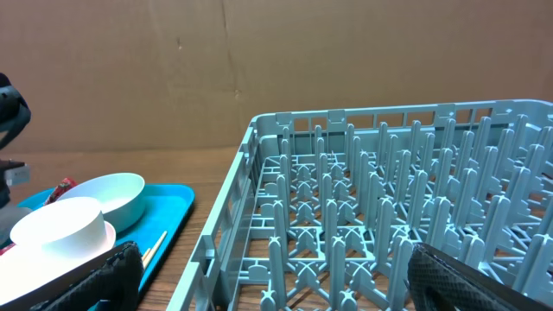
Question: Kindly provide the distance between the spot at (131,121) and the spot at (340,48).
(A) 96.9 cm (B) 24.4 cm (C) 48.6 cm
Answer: C

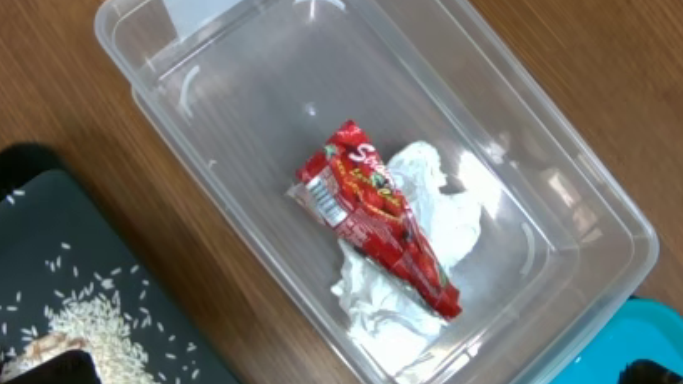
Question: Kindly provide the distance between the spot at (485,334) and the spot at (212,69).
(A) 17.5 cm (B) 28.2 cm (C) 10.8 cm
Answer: B

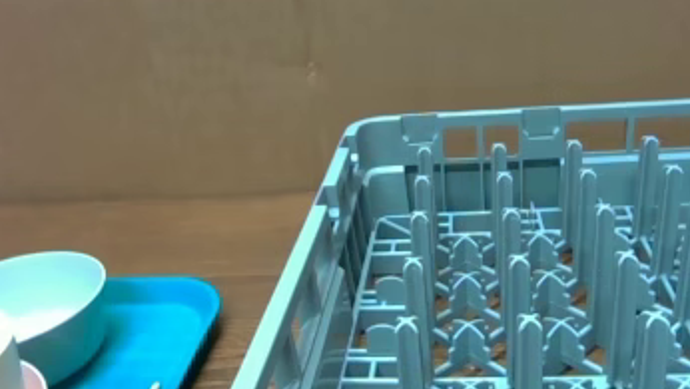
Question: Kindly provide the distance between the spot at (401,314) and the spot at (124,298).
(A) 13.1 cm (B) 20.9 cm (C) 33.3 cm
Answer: B

